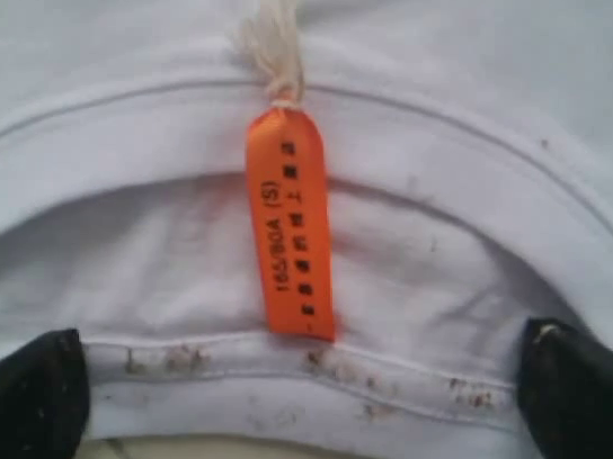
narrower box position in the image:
not visible
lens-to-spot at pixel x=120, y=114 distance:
0.108 m
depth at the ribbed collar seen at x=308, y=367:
0.123 m
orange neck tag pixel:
x=293, y=224
